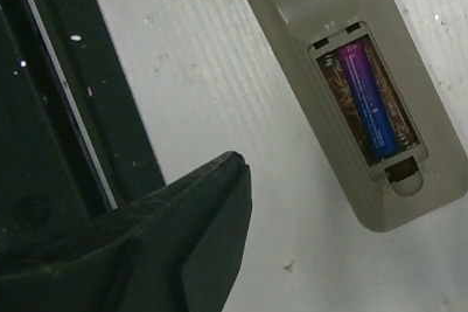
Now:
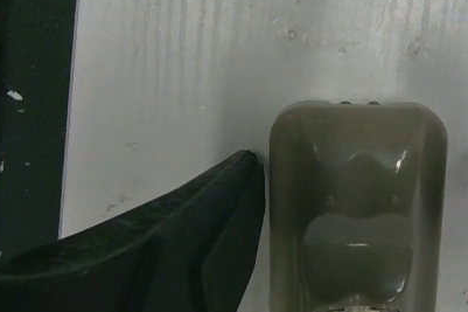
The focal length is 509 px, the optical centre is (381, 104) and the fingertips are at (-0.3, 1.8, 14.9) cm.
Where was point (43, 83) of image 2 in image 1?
[88, 20]
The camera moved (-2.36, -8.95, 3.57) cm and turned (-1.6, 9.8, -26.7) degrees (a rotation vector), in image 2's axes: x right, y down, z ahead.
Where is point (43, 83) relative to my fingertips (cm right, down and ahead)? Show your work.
In image 1: (88, 20)
Lens distortion: small
With the camera's turn undone = (88, 20) rotated by (1.6, -9.8, 26.7) degrees = (43, -165)
Parallax in y = -165 - 83 = -248 px
Pixels from centre = -165 - 104 = -269 px
Depth = (focal length × move down - pixels from centre × move ahead) / parallax = (509 × (-8.95) - (-269) × 3.57) / (-248) = (-4555.55 - (-960.33)) / (-248) = -3595.22 / (-248) = 14.5 cm
Right of the camera ≈ -9.8 cm
Down from the camera ≈ -0.6 cm
From the fingertips = (right, down, depth) - fingertips = (-9.8, -0.6, 14.5) - (-0.3, 1.8, 14.9) = (-9.5, -2.4, -0.4) cm
Would the fingertips close on that exact spot? no
